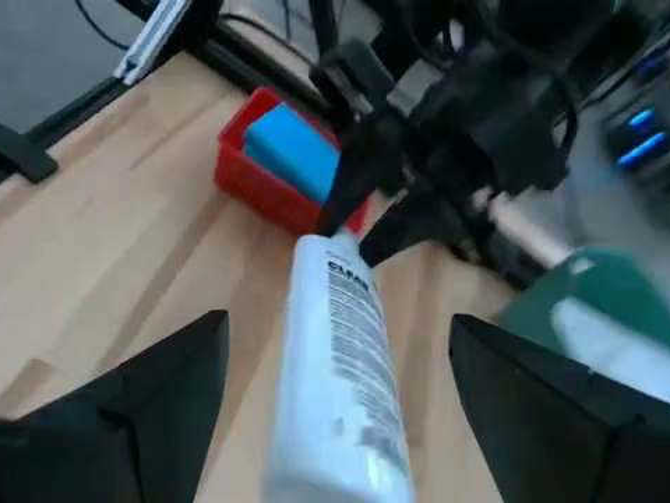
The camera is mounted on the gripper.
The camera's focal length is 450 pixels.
(1) Which has more distance from the camera: the spot at pixel <595, 465> or the spot at pixel <200, 214>?
Solution: The spot at pixel <200, 214> is further.
(2) Can you tell how far the spot at pixel <425, 231> is from the camera? A rough figure will do.
Solution: About 29 cm from the camera.
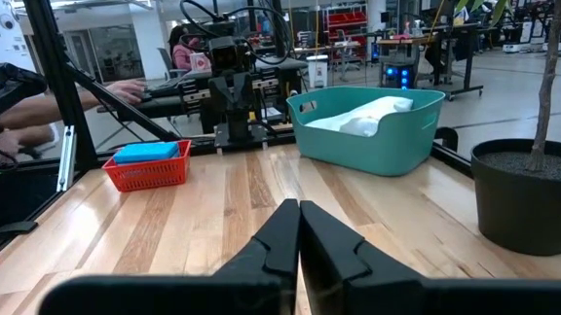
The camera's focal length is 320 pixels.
(3) Which has more distance from the camera: the spot at pixel <321, 198> or the spot at pixel <355, 9>?
Solution: The spot at pixel <355, 9> is further.
(4) Can you tell how far the spot at pixel <67, 16> is from the camera? A rough figure will do.
Solution: About 418 cm from the camera.
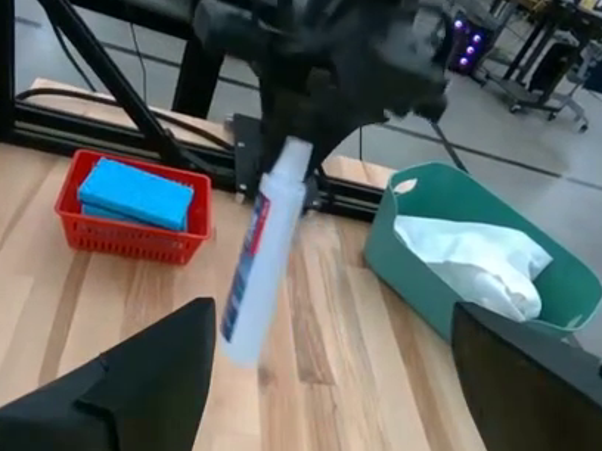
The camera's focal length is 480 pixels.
(5) Which has more distance from the camera: the spot at pixel <481, 27> or the spot at pixel <165, 139>?
Solution: The spot at pixel <481, 27> is further.
(6) Can you tell how far the spot at pixel <152, 46> is from the camera? A rough figure will do.
Solution: About 282 cm from the camera.
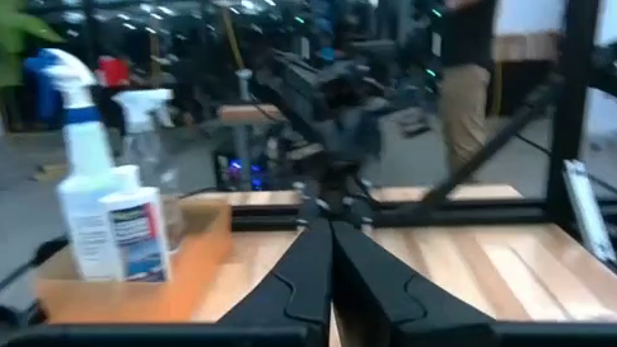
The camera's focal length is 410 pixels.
(7) Which has more distance from the camera: the spot at pixel <183, 76> or the spot at pixel <62, 258>?
Solution: The spot at pixel <183, 76> is further.
(8) Can you tell how far the spot at pixel <509, 314> is from the camera? A rough figure will do.
Solution: About 48 cm from the camera.
